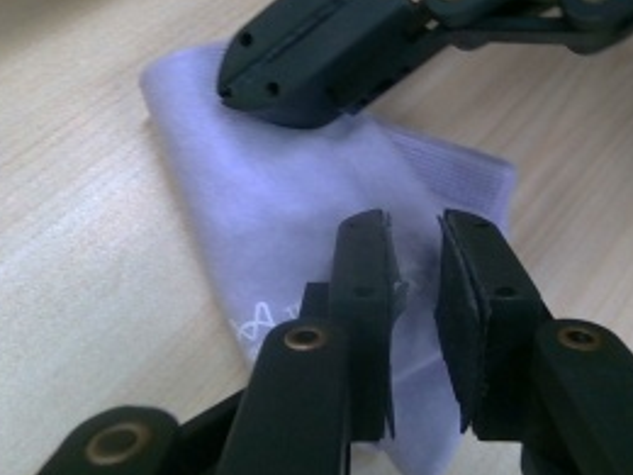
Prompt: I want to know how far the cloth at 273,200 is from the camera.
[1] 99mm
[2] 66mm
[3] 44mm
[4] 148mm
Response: 1

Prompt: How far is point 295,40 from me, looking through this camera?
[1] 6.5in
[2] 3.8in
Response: 2

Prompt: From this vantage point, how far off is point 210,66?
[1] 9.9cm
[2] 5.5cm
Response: 1

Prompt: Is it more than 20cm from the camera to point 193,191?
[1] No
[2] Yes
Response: 1

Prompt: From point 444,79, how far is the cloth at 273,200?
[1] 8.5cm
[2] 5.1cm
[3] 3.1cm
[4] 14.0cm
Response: 1

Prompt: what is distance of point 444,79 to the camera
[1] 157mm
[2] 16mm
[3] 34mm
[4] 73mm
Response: 1

